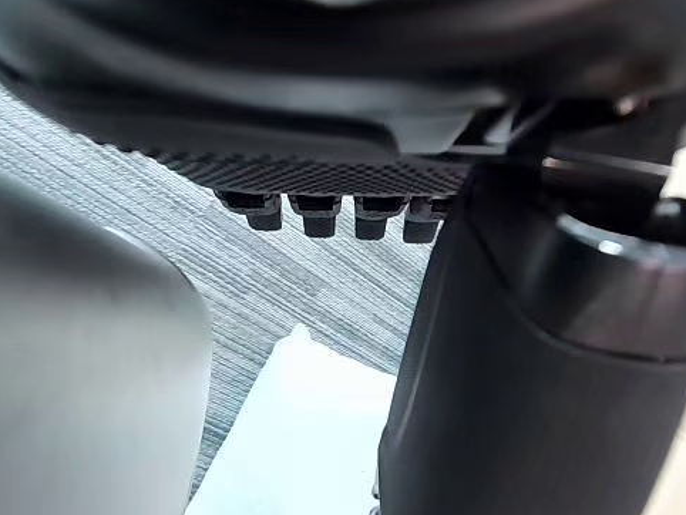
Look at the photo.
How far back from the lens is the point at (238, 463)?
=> About 48.3 centimetres
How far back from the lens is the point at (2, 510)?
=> About 9.0 centimetres
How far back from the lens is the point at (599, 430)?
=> About 4.5 centimetres
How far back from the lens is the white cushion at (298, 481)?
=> About 40.0 centimetres
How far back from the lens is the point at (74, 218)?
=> About 8.9 centimetres
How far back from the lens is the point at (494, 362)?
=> About 5.0 centimetres
